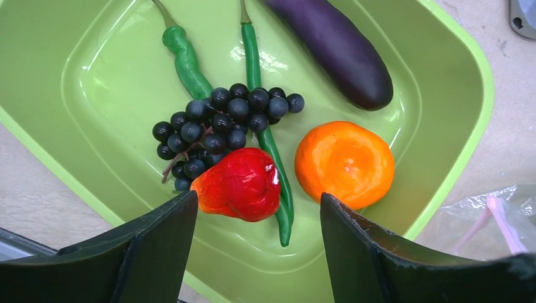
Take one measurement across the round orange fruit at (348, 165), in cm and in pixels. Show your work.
Actual size ≈ 8.3 cm
Endpoints: (296, 155), (394, 174)
Size in pixels = √((394 − 296)² + (174 − 155)²) = 100 px
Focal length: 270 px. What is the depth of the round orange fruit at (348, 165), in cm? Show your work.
Distance = focal length × actual size / size in pixels = 270 × 8.3 / 100 = 22.4 cm
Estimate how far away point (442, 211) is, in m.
0.28
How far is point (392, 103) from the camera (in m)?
0.28
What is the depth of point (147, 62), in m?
0.28
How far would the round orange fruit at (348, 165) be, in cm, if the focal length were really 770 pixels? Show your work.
Distance = focal length × actual size / size in pixels = 770 × 8.3 / 100 = 63.9 cm
